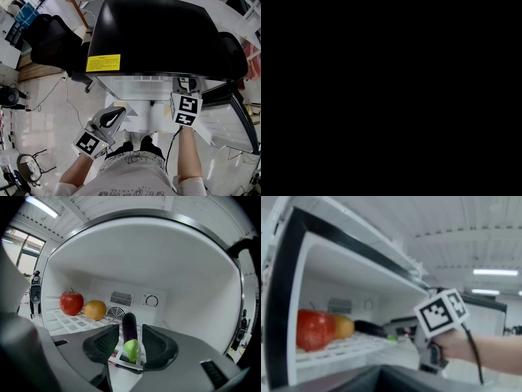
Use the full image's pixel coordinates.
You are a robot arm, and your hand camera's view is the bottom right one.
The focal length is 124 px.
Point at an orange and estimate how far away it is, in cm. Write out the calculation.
Pixel: (343, 328)
Edge pixels: (343, 316), (345, 339)
Size in the image = sqrt((345 - 343)**2 + (339 - 316)**2) = 23 px
Physical size ~ 5.3 cm
Distance from the camera = focal length * physical size / size in the image = 124 * 5.3 / 23 = 28.6 cm
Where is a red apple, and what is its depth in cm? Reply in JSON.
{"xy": [315, 329], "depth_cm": 18.0}
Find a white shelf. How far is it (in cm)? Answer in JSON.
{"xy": [333, 349], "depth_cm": 21.8}
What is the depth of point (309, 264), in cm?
18.8
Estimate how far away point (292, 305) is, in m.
0.104
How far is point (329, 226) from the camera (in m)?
0.120
